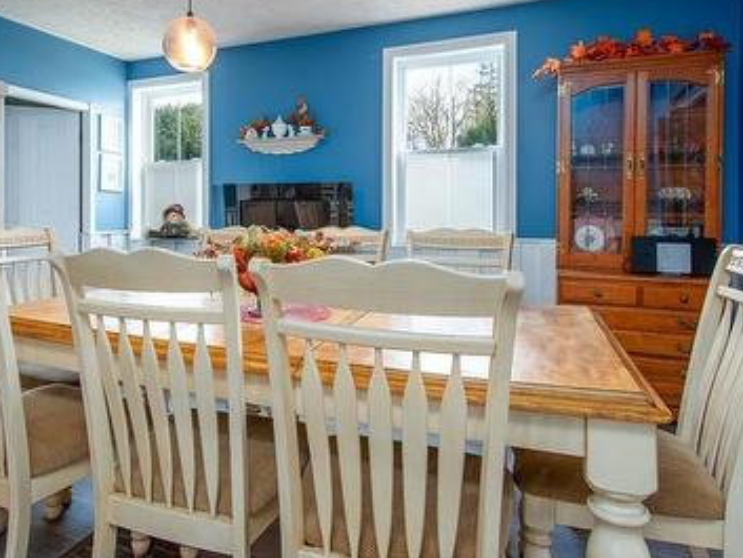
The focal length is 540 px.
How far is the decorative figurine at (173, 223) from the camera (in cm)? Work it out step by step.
Edge pixels: (148, 231), (192, 231)
Actual size ≈ 37.3 cm
Size in pixels = 192 − 148 = 44 px
Depth = focal length × actual size ÷ size in pixels = 540 × 37.3 ÷ 44 = 457.8 cm
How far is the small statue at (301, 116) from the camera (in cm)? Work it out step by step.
Edge pixels: (297, 98), (310, 134)
Actual size ≈ 29.2 cm
Size in pixels = √((310 − 297)² + (134 − 98)²) = 38 px
Depth = focal length × actual size ÷ size in pixels = 540 × 29.2 ÷ 38 = 414.9 cm
